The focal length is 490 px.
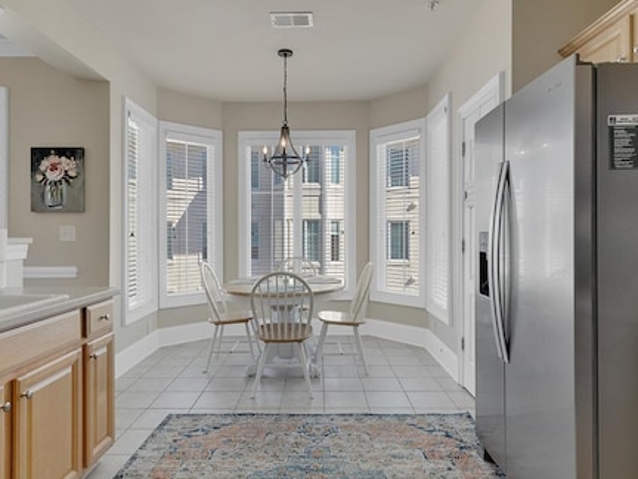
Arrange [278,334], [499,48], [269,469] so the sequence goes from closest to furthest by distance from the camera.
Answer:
1. [269,469]
2. [499,48]
3. [278,334]

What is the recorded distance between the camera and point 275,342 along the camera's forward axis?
12.0ft

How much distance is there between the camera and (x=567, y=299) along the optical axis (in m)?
1.74

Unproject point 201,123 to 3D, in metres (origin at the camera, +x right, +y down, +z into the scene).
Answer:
(-1.35, -1.34, 5.61)

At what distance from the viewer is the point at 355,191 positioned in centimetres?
582

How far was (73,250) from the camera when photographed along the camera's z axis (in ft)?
12.9

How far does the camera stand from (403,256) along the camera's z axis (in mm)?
5517

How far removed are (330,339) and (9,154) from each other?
141 inches

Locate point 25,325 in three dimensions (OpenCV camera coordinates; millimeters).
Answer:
(-1077, 316, 1808)

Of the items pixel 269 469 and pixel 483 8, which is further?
pixel 483 8

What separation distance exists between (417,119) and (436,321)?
213 centimetres

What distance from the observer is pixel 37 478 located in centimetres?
187

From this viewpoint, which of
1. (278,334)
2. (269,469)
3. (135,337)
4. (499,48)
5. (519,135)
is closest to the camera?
(519,135)

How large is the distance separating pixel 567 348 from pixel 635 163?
67cm

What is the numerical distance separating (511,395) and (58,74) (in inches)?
155

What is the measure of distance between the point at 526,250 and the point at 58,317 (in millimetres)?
1943

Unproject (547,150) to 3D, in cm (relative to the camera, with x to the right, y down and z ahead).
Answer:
(86, -34, 185)

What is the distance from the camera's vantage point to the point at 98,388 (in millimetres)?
2372

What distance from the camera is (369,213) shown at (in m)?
5.79

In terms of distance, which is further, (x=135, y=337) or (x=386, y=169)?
(x=386, y=169)

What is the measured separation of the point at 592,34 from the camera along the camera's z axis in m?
2.47

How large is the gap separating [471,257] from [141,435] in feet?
8.27

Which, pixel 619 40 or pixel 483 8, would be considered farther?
pixel 483 8
